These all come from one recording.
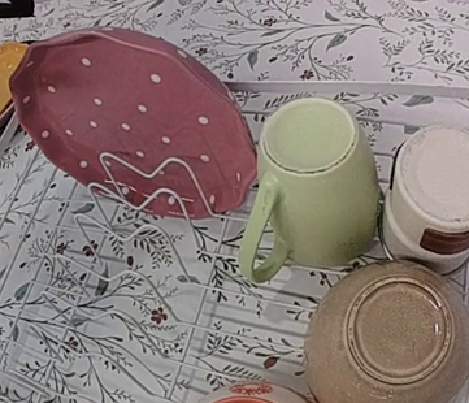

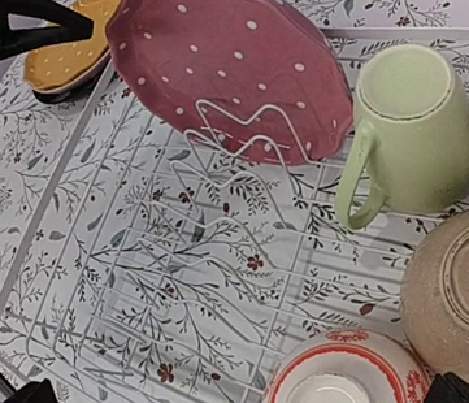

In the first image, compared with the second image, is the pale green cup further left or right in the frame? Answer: left
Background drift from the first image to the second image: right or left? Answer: right
